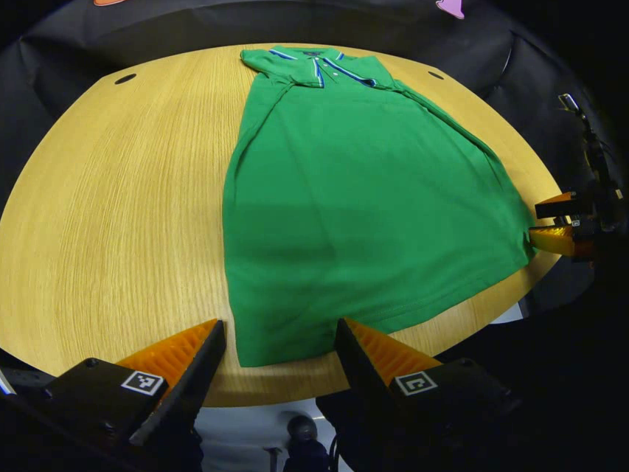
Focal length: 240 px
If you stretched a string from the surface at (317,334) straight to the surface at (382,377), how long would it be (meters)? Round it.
0.06 m
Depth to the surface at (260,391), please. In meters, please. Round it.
0.12 m
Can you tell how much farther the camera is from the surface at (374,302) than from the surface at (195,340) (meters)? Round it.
0.05 m
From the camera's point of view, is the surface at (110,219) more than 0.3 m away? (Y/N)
N
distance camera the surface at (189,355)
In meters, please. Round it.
0.09 m
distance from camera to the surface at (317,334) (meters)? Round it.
0.14 m
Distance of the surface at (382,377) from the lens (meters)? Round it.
0.08 m
